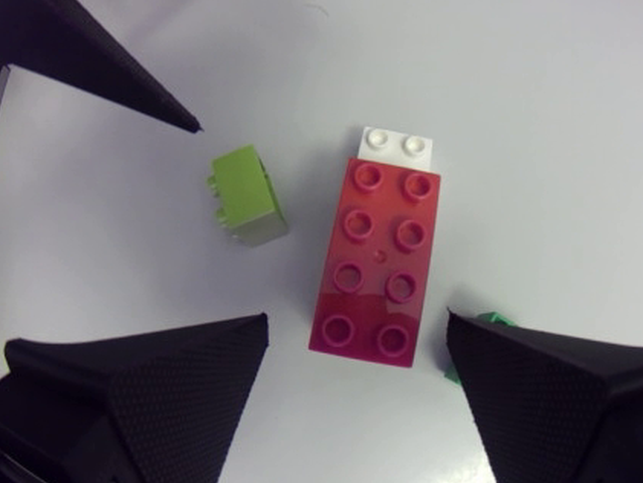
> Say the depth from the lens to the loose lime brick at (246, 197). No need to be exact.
Approximately 13 cm.
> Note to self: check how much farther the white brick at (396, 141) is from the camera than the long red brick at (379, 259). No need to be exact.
Approximately 3 cm.
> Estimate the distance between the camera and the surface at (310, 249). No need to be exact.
Approximately 16 cm.
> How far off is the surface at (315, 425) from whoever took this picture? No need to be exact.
Approximately 14 cm.
